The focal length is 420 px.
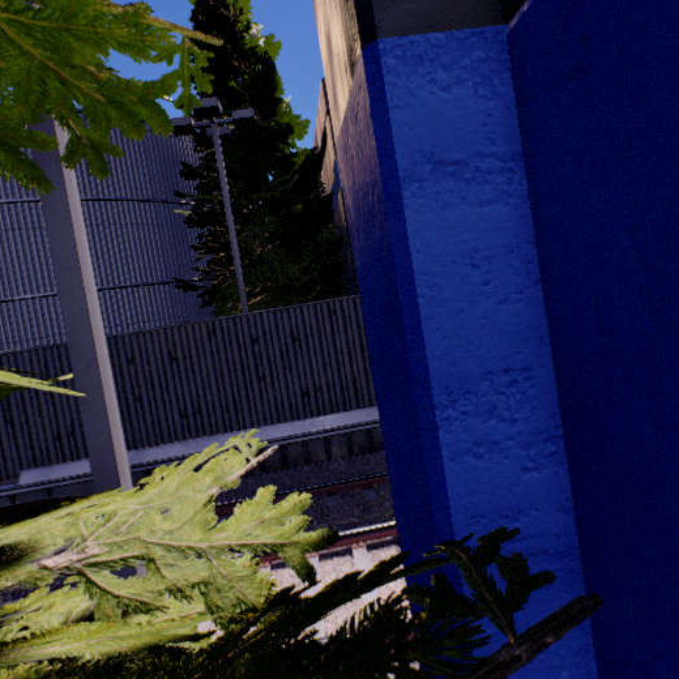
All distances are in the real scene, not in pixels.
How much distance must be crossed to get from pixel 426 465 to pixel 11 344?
1589 cm

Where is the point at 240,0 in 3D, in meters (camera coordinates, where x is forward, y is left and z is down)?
(14.39, 3.57, -12.29)

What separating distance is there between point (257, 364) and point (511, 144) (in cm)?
768

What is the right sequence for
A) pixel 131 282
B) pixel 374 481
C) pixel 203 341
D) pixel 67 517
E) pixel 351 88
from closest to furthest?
pixel 351 88 → pixel 67 517 → pixel 203 341 → pixel 374 481 → pixel 131 282

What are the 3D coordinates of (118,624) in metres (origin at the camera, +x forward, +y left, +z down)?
(1.42, 0.73, 0.94)

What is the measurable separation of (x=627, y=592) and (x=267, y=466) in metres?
8.01

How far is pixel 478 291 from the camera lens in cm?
147

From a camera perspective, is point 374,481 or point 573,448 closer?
point 573,448

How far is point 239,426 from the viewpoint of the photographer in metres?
8.74

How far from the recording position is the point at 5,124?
5.99 ft

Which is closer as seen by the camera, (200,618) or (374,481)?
(200,618)

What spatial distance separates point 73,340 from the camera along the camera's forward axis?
2.82m

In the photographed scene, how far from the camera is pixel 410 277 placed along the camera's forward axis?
145 cm

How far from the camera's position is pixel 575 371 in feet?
4.59

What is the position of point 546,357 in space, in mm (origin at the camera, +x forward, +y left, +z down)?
(1513, -738, 59)

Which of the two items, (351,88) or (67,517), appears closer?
(351,88)

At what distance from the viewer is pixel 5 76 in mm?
1652

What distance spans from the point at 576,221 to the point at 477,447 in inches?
31.9

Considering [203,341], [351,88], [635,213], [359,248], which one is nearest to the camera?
[635,213]

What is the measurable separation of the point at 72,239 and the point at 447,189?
101 inches

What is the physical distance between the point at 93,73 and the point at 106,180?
592 inches

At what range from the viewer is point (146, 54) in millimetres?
1778

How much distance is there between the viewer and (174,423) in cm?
862
